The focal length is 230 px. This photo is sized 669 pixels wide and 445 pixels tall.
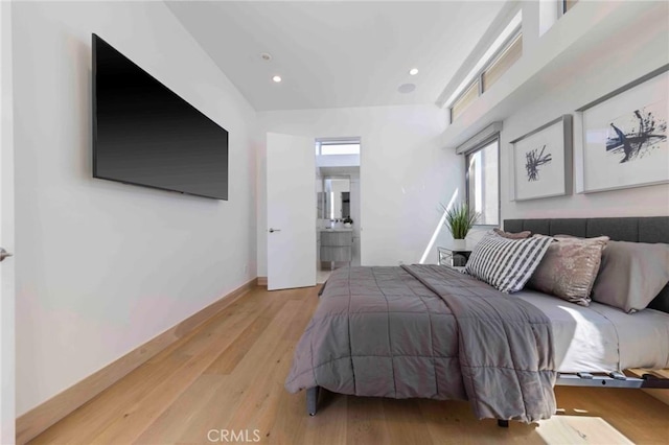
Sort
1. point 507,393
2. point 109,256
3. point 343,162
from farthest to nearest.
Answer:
point 343,162 > point 109,256 > point 507,393

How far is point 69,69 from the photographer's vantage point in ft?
4.25

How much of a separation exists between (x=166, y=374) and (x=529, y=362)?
83.9 inches

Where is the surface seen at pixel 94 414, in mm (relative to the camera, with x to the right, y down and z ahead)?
(-1293, 1034, 1252)

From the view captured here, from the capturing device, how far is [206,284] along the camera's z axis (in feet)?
8.21

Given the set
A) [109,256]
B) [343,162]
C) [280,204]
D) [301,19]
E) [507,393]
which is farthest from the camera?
[343,162]

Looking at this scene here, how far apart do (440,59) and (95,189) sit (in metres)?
3.35

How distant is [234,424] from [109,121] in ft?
6.16

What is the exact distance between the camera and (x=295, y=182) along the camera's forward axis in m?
3.59

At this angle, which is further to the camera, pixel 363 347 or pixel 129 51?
pixel 129 51

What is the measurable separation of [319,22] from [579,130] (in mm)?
2287

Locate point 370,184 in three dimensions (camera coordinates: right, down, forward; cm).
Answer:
(59, -62, 377)

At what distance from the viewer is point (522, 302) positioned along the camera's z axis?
1.23 meters

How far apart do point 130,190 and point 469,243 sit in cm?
375

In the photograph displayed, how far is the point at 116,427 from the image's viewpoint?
116 centimetres

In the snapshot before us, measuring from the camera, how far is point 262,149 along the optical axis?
3842 millimetres

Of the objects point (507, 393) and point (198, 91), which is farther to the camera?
point (198, 91)

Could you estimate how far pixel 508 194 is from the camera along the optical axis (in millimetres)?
2486

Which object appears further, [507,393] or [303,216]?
[303,216]

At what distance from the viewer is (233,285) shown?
10.1 ft

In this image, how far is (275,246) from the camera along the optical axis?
350cm

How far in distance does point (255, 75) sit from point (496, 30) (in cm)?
263

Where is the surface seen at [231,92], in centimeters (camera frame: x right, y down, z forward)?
(-135, -171, 305)
